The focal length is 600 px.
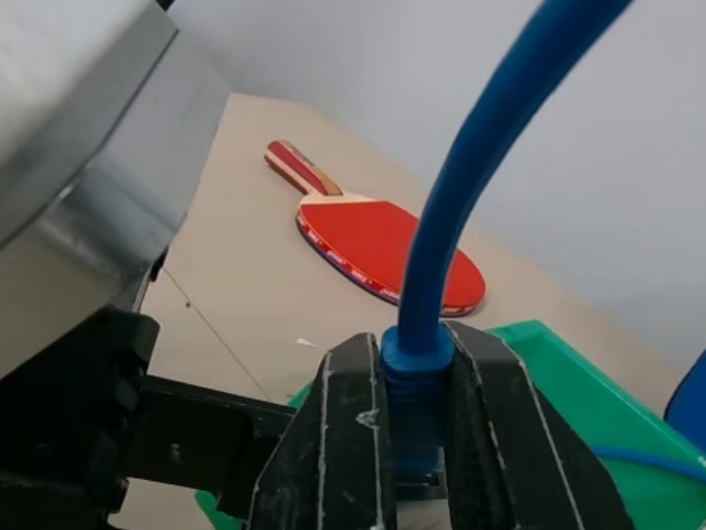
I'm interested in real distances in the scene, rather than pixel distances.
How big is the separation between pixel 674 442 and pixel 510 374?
0.225m

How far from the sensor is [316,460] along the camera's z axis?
2.52 inches

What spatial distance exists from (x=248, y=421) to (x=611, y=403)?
0.206 metres

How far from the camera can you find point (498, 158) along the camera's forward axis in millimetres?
67

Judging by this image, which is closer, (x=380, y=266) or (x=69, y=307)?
(x=69, y=307)

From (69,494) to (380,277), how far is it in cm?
34.5

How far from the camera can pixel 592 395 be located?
27.9cm

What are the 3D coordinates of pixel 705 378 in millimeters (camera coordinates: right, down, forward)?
(212, 69, 356)

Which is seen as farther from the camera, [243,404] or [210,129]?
[243,404]

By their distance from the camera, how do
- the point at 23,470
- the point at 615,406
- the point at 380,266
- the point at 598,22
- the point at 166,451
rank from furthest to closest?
the point at 380,266 → the point at 615,406 → the point at 166,451 → the point at 23,470 → the point at 598,22

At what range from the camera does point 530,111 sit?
0.209 ft

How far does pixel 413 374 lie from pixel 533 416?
1.9 cm

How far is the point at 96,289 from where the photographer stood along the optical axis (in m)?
0.065

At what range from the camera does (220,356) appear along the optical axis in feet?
0.983

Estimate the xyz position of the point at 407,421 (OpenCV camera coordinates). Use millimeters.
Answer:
(8, 23, 87)

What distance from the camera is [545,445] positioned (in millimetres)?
65

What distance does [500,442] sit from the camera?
2.54 inches

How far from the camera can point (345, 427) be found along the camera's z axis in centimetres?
6.7

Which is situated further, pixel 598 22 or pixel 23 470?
pixel 23 470

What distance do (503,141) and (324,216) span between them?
0.418m

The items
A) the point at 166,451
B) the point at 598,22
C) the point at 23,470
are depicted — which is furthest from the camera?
the point at 166,451

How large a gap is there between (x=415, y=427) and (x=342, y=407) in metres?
0.022

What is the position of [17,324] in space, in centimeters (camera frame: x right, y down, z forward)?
(-3.7, 0.7, 6.5)
